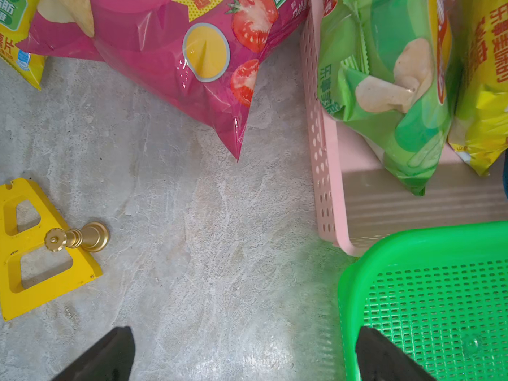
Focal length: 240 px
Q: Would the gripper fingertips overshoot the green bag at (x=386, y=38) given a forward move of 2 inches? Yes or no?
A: No
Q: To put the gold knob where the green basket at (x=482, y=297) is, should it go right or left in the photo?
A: right
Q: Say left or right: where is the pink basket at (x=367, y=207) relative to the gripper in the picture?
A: right
